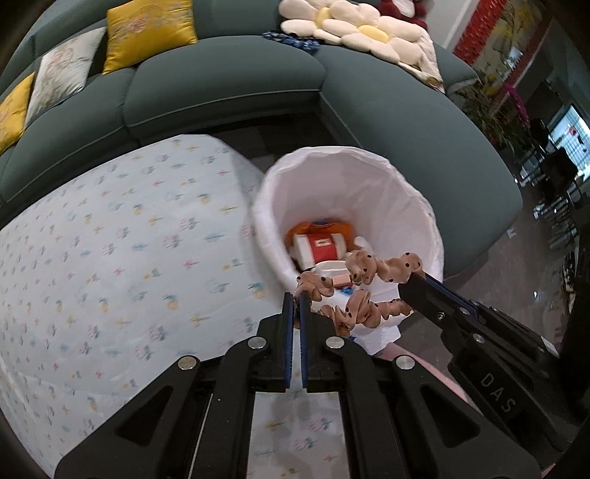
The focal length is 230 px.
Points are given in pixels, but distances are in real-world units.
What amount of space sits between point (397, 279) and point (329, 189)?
27.2 centimetres

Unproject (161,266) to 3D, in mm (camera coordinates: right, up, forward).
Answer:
(-151, -31, 222)

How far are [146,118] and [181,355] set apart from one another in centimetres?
66.0

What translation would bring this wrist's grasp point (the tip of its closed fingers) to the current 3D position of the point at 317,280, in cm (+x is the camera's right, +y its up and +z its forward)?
(1.3, 1.0, 0.1)

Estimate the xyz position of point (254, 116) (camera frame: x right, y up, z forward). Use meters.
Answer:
(-0.150, 0.448, 0.734)

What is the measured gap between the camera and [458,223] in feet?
1.447

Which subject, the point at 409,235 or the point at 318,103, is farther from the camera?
the point at 318,103

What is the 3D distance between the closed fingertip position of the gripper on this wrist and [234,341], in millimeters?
117

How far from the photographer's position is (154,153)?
28.9cm

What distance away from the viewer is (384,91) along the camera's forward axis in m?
0.583

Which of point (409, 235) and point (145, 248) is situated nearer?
point (145, 248)

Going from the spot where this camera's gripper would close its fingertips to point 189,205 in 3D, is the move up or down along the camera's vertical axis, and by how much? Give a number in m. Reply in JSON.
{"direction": "up", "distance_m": 0.077}

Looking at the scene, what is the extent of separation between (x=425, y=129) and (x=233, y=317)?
67.5 centimetres

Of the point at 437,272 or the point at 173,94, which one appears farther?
the point at 173,94

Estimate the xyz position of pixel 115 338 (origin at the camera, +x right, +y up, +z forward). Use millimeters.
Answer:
(-200, -110, 175)

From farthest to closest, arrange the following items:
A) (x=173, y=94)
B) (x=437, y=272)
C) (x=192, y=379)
(x=173, y=94), (x=437, y=272), (x=192, y=379)

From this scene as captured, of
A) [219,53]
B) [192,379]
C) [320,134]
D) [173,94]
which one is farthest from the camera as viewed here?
[320,134]

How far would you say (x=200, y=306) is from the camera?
8.39 inches

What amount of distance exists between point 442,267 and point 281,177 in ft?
0.797

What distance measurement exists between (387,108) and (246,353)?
2.276 feet

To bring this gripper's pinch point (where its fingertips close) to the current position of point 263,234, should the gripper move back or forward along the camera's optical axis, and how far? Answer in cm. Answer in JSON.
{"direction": "forward", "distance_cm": 9.3}

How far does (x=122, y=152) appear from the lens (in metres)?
0.567

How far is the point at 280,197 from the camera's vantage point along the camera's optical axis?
0.292m

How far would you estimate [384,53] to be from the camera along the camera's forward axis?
0.721 meters

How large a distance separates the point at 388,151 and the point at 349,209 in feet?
0.779

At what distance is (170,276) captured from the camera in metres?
0.220

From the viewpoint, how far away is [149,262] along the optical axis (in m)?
0.221
